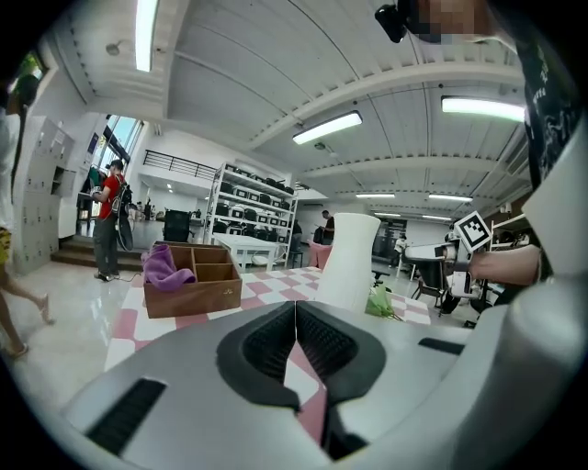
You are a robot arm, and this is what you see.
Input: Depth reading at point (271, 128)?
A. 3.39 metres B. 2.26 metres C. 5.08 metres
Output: B.
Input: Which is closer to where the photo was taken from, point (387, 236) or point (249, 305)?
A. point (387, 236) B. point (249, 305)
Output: B.
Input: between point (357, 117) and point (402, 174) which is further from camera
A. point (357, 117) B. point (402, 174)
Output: B.
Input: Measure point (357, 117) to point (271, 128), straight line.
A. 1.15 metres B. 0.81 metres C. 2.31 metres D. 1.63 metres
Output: D.
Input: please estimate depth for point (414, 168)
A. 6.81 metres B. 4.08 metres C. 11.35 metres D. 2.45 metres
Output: D.
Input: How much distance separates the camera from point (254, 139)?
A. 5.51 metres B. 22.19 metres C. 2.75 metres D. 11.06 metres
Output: C.
